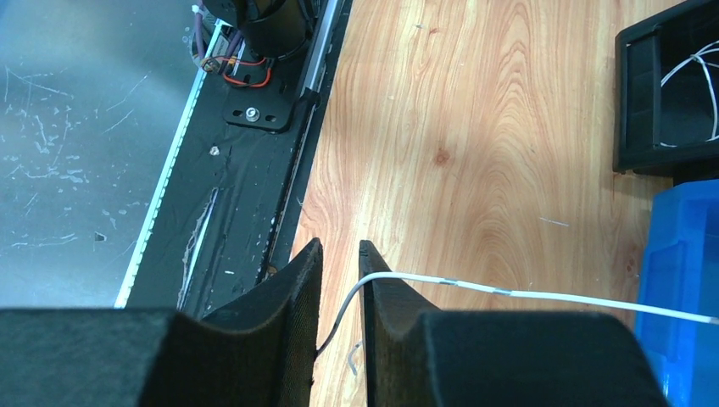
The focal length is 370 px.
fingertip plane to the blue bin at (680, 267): 3 centimetres
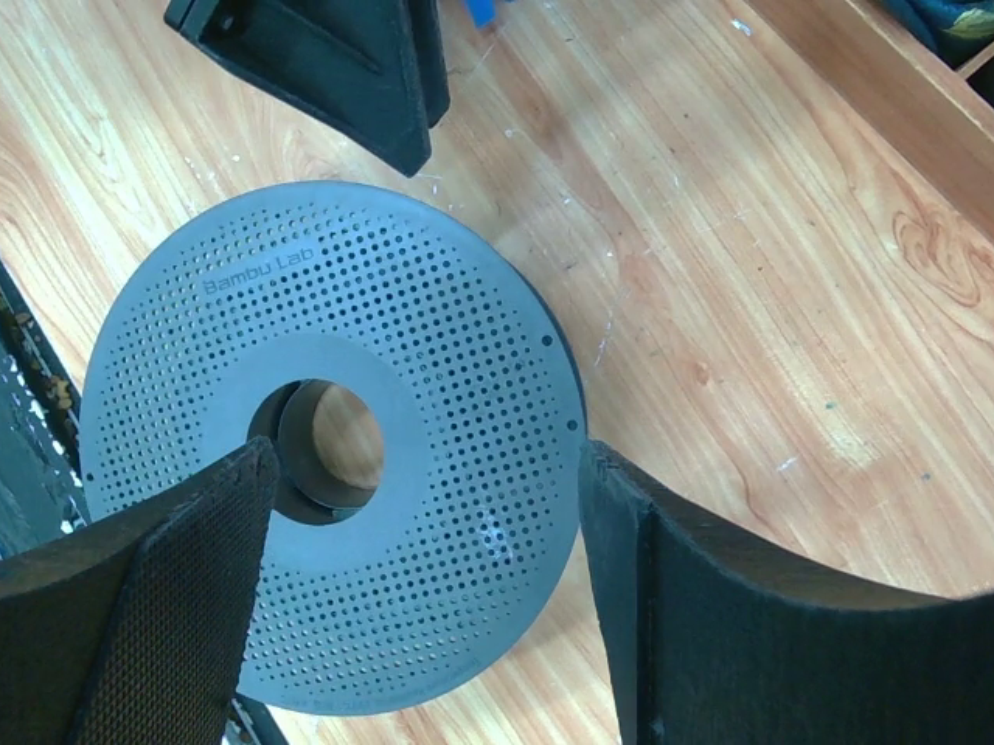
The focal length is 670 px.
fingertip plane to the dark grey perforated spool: 10 centimetres
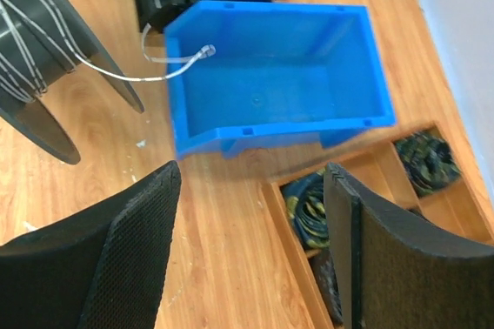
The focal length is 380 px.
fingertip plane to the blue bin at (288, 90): 29 centimetres
